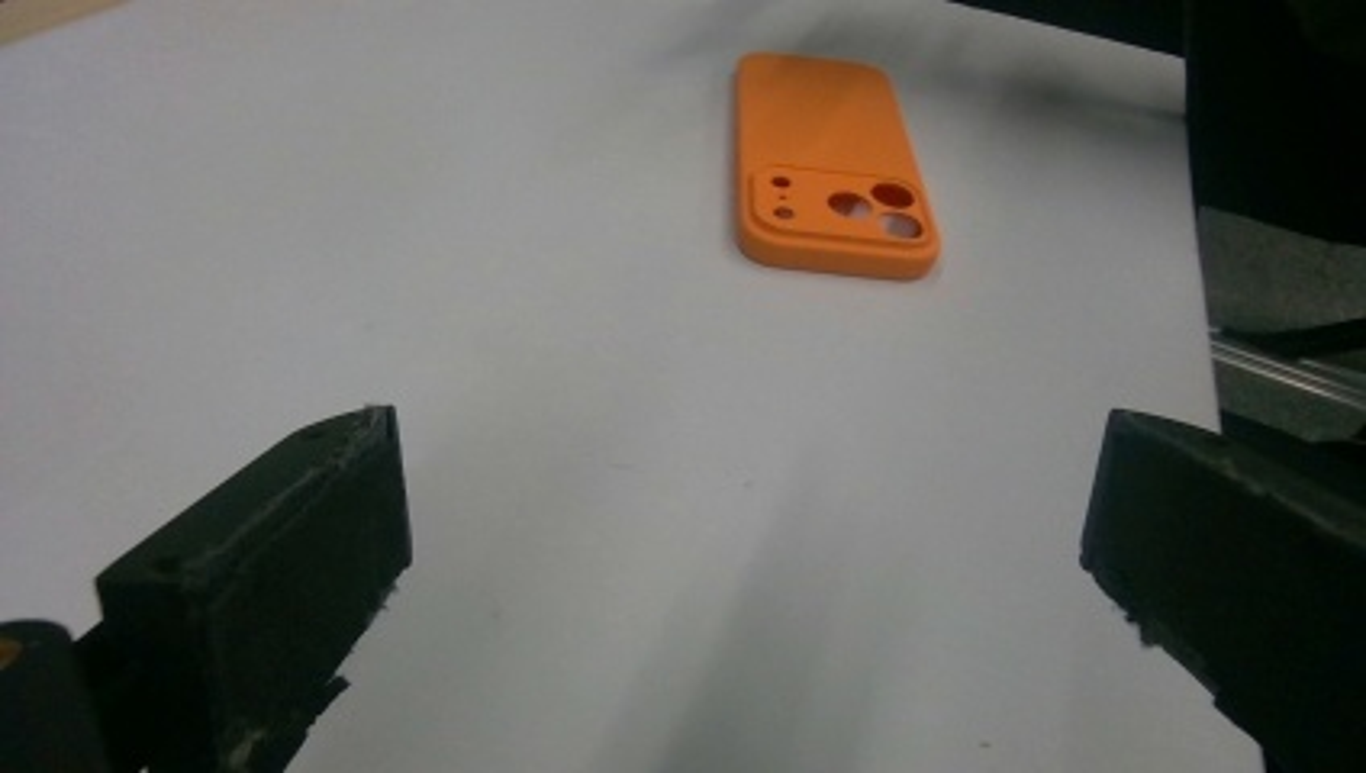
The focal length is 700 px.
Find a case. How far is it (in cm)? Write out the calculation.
Position in the image: (829, 165)
Edges: (736, 165), (916, 165)
Apparent span = 916 - 736 = 180 px
Physical span ≈ 7.5 cm
Distance = focal length × physical span / apparent span = 700 × 7.5 / 180 = 29.2 cm
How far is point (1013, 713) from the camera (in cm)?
16.0
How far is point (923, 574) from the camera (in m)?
0.18
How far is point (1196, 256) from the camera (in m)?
0.29
